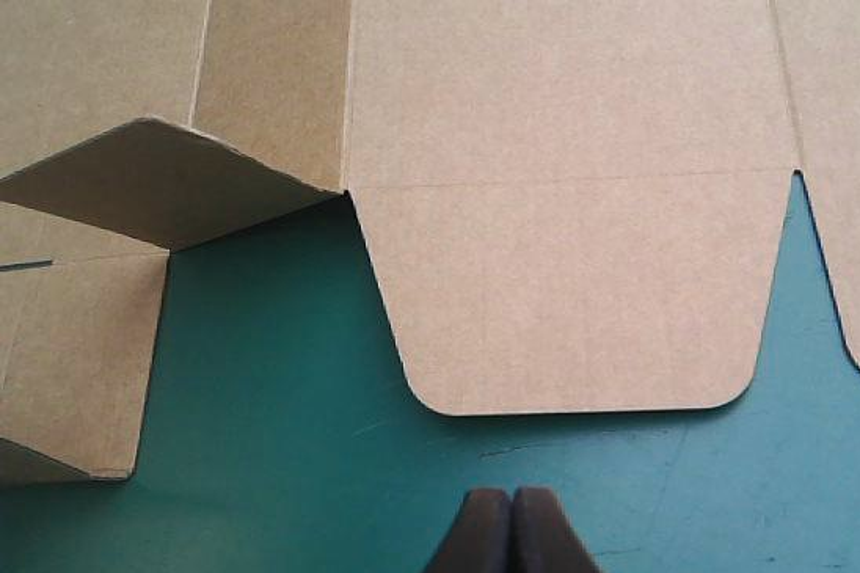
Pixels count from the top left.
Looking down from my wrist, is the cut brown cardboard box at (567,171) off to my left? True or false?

false

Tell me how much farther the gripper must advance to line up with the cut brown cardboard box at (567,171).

229 millimetres

